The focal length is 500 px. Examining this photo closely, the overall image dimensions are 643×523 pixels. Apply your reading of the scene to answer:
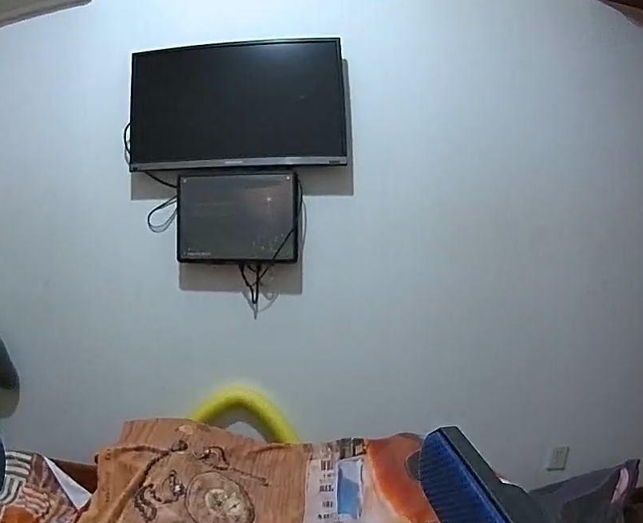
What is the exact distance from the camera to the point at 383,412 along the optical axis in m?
1.66

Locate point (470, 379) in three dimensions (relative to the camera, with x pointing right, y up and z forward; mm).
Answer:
(540, -399, 1663)

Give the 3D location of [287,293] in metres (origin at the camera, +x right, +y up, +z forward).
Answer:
(-0.113, -0.107, 1.657)

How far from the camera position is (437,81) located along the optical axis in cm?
164.8

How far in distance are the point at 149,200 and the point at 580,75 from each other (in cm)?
171.1

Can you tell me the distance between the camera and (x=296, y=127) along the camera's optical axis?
1582 millimetres

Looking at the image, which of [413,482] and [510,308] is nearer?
[413,482]

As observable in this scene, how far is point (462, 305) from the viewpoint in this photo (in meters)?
1.66

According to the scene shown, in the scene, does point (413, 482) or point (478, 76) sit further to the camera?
point (478, 76)

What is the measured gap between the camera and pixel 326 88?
1.58 meters

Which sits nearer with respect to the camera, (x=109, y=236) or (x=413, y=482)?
(x=413, y=482)

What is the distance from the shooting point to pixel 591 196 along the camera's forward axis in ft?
5.42

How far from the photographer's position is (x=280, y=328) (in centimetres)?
165.8

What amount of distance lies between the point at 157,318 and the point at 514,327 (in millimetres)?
1267

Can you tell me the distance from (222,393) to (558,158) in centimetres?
147.9

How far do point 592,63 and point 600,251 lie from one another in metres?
0.72

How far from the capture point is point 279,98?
158.0 cm

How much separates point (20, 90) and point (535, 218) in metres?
2.02

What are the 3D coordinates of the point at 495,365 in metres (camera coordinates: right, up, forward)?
(0.632, -0.352, 1.662)

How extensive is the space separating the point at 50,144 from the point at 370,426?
1.58 meters

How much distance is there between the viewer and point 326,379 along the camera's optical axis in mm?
1661
